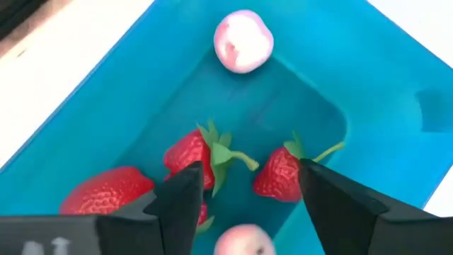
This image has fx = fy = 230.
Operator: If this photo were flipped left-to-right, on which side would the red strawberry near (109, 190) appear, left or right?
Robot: Right
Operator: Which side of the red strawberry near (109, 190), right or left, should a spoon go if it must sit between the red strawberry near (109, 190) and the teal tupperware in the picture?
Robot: Right
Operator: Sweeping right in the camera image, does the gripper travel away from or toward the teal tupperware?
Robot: Toward
